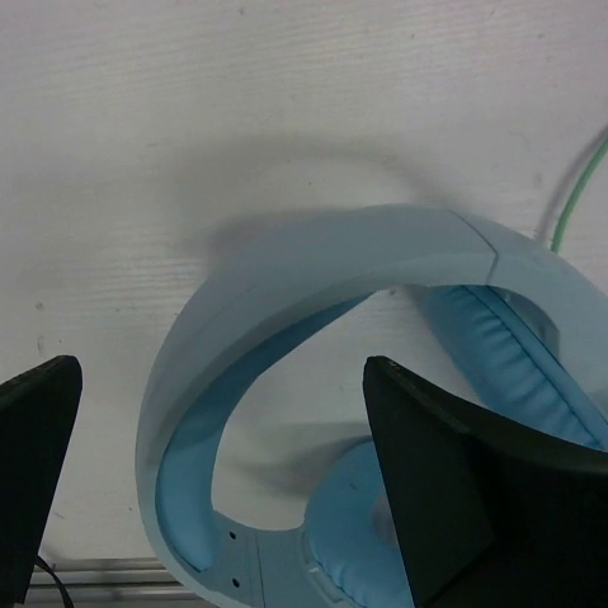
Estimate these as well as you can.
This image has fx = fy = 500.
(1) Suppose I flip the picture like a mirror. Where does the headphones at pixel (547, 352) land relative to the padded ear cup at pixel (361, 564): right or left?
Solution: left
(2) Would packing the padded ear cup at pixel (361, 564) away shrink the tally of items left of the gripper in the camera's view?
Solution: no
